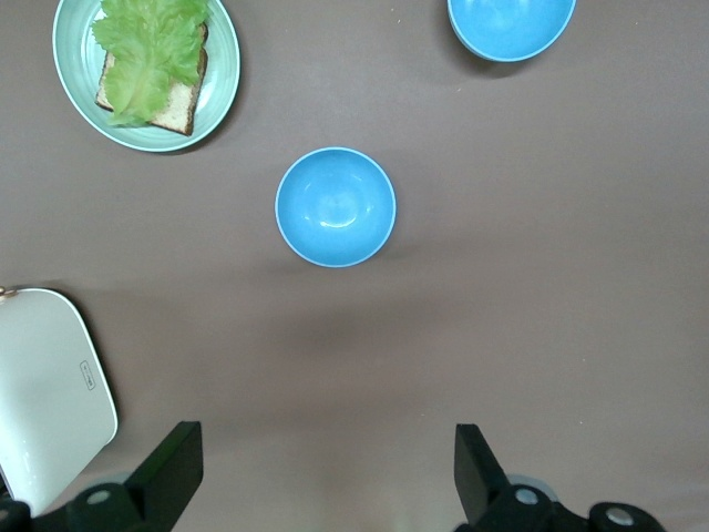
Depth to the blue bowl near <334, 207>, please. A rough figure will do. roughly 20 inches
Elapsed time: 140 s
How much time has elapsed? 140 s
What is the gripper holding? Nothing
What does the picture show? A gripper's two black fingers reach over a grey-brown surface with blue bowls, a pale green plate holding bread and lettuce, and a white rounded object at the left edge.
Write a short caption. Tabletop with bowls, a plate of bread and lettuce, and a robot gripper.
